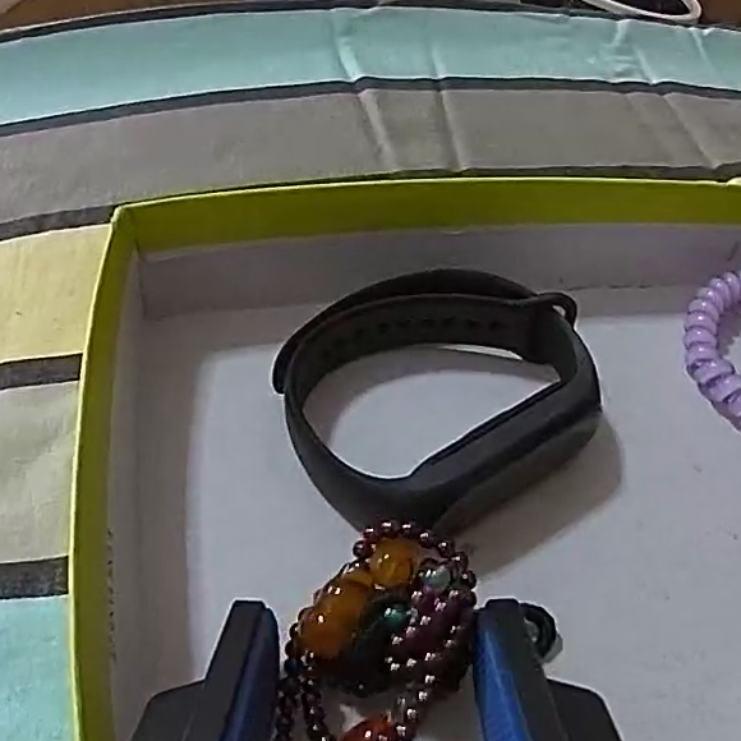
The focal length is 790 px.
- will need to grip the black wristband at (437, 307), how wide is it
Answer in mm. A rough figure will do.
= 62
